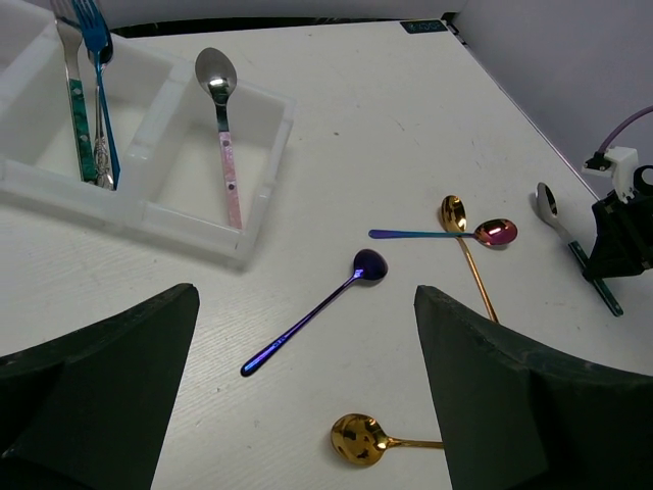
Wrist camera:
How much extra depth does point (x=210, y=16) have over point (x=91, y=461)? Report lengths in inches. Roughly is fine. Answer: 20 inches
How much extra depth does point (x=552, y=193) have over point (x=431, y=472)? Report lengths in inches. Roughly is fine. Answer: 10 inches
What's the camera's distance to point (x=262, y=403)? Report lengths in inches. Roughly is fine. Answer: 14 inches
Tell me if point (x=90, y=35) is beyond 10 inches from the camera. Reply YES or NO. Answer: YES
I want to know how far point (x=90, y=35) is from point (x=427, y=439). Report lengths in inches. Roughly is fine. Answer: 20 inches
